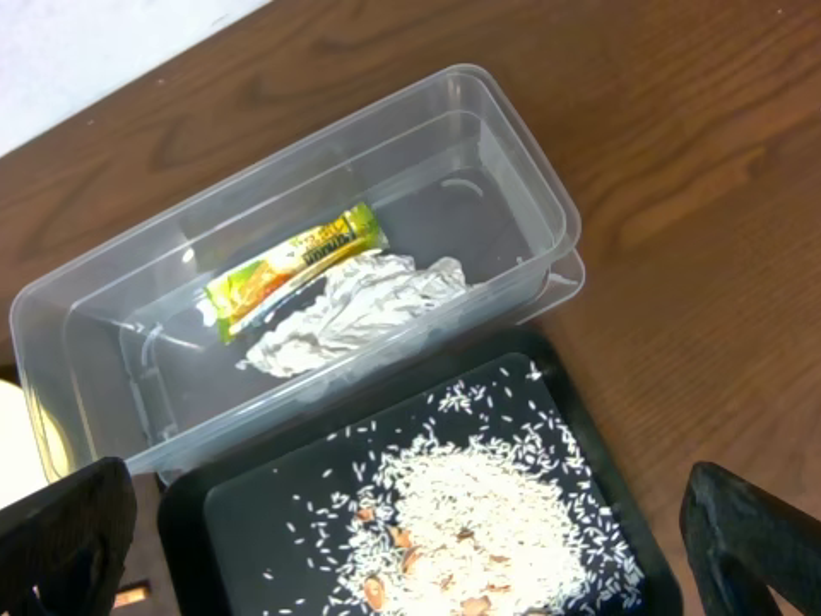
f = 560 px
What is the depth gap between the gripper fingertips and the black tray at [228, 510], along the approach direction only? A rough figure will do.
Around 0.21 m.
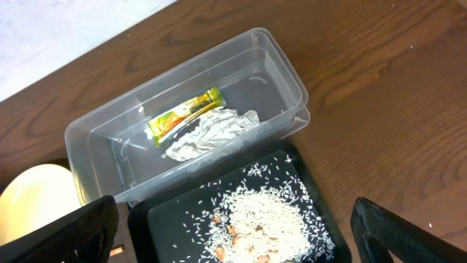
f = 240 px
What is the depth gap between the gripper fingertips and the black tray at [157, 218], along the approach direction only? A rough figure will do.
Around 0.21 m.
